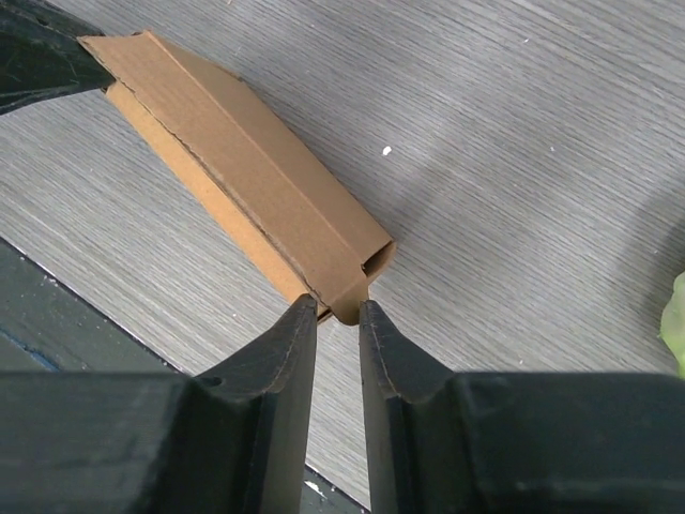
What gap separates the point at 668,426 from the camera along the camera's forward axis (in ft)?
0.11

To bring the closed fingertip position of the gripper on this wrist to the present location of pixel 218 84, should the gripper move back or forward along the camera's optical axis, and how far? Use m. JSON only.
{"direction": "forward", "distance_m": 0.033}

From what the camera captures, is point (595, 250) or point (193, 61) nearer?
point (193, 61)

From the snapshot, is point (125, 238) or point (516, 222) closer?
point (516, 222)

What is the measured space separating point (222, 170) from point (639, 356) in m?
0.22

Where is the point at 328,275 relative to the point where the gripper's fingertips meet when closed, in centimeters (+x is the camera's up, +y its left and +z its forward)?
(1.1, 0.3, 0.1)

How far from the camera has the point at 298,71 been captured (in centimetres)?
22.8

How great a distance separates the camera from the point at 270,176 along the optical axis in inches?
6.24

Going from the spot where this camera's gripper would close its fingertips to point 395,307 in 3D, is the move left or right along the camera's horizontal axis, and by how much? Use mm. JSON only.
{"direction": "right", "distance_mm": 32}

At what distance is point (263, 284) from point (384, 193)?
91mm

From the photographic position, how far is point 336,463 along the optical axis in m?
0.26

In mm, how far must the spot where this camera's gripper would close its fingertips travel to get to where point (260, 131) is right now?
86

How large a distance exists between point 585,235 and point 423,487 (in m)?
0.20

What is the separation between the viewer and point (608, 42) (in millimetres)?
192

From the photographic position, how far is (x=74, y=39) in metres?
0.14

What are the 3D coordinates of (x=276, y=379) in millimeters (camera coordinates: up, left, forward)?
(-23, 12, 77)

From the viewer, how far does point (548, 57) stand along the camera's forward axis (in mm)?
198

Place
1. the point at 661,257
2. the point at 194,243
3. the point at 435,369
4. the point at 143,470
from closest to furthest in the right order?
the point at 143,470
the point at 435,369
the point at 661,257
the point at 194,243

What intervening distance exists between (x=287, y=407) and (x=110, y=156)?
0.831ft

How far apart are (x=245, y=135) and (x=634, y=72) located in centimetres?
17.8

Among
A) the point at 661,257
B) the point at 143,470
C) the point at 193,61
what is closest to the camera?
the point at 143,470

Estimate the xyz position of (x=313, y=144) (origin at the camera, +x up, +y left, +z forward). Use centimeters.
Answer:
(6.2, 1.7, 23.3)

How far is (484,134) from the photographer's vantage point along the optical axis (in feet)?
0.69

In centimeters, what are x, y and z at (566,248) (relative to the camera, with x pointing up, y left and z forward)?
(0.4, -11.2, 20.9)

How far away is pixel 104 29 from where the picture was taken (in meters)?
0.25

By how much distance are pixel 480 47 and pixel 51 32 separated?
180 millimetres

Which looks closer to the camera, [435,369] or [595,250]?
[435,369]
